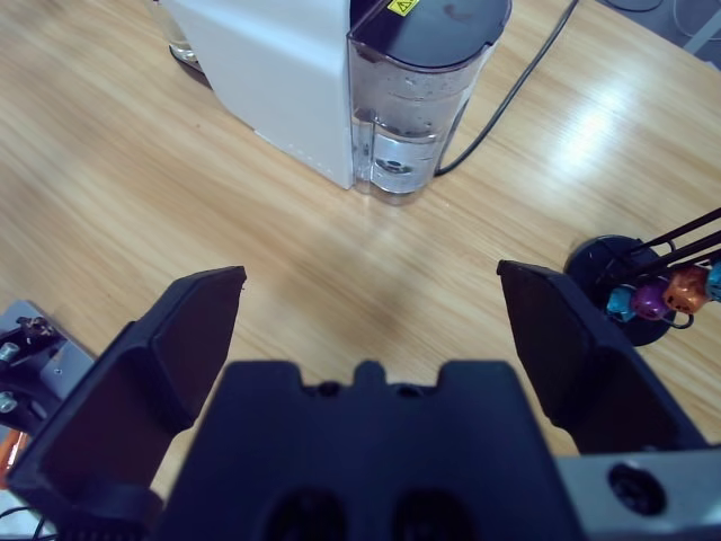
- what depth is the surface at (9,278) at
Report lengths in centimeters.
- Around 31.9 cm
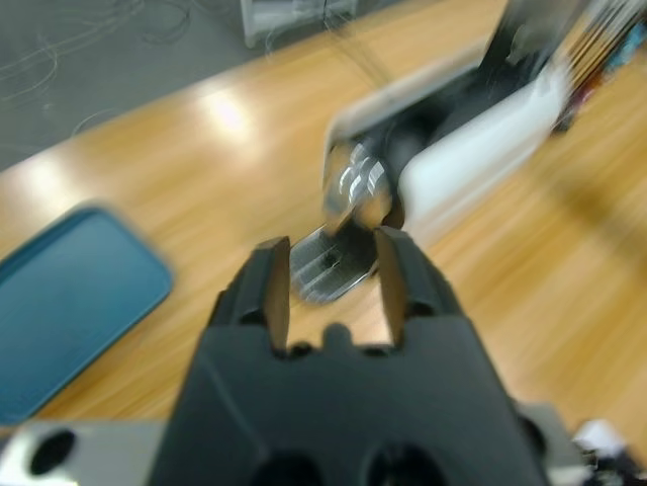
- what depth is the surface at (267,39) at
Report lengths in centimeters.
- Around 161.4 cm
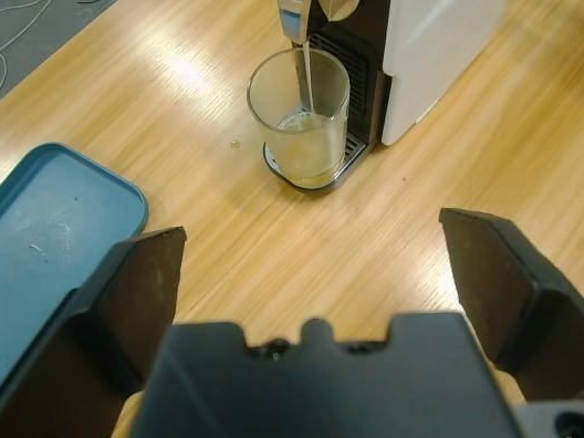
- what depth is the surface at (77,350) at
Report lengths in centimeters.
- Around 7.1 cm
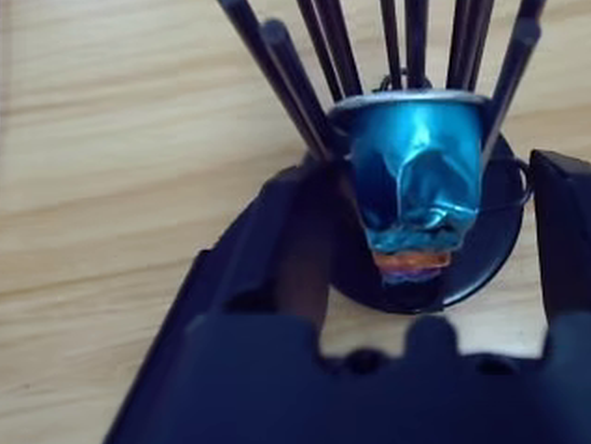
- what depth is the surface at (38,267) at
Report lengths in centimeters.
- Around 29.8 cm
